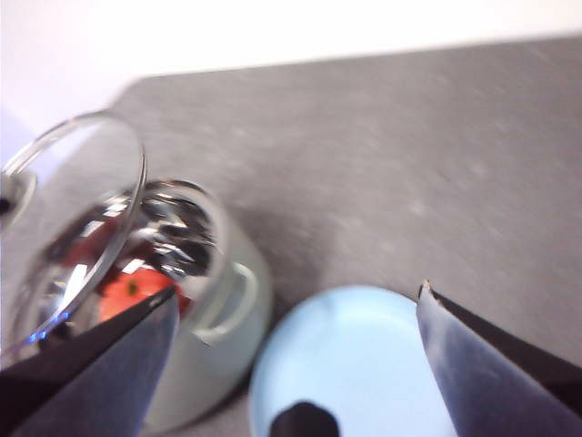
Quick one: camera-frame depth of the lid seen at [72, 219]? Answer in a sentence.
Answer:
Seen from the camera, the lid seen at [72, 219] lies at a depth of 18.2 inches.
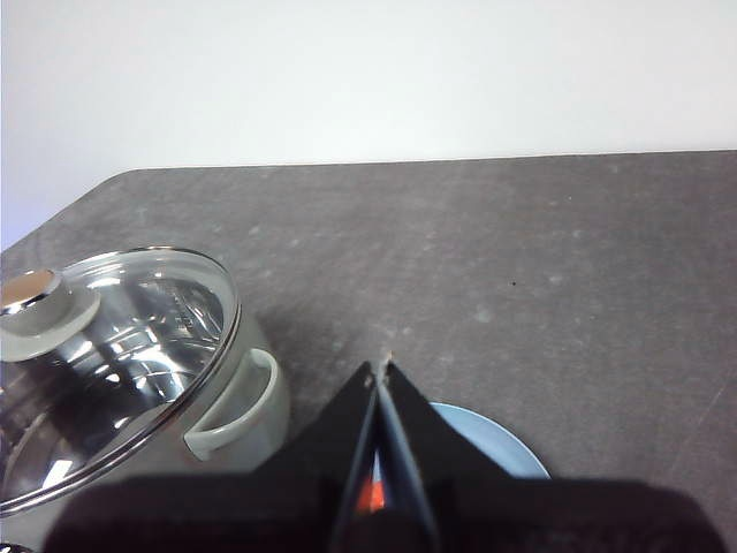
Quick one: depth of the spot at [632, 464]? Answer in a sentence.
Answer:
Seen from the camera, the spot at [632, 464] lies at a depth of 14.1 inches.
